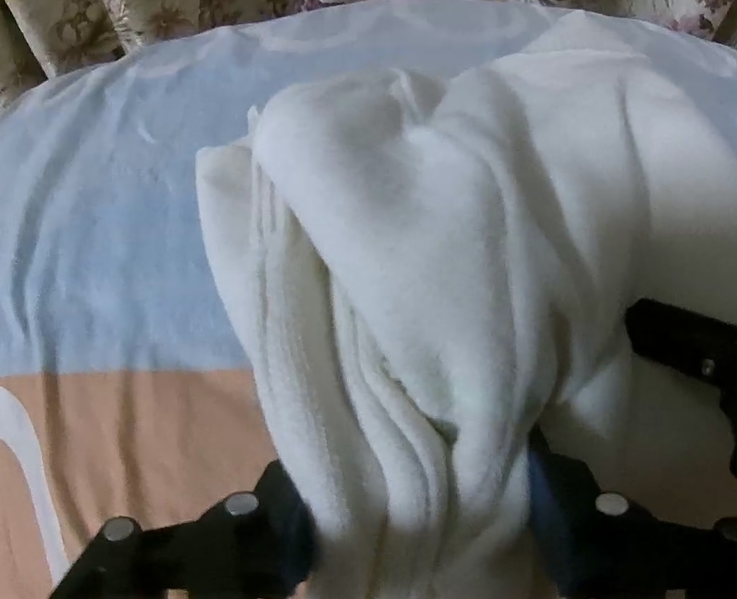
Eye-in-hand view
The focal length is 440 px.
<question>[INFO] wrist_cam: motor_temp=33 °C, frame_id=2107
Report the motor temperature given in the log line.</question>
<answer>33 °C</answer>
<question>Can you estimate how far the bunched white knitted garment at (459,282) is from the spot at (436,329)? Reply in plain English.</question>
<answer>It comes to 11 mm.</answer>
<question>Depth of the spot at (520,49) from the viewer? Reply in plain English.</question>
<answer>I'd estimate 221 mm.</answer>
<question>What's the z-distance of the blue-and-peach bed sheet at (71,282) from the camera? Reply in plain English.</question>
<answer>I'd estimate 173 mm.</answer>
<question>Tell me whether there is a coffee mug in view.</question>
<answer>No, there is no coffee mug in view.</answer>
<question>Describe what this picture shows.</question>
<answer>Black gripper parts surround a bunched-up white knitted garment lying on a blue and peach sheet, with floral fabric along the top edge.</answer>
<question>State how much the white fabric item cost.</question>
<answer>The photo can't show what the white fabric item cost.</answer>
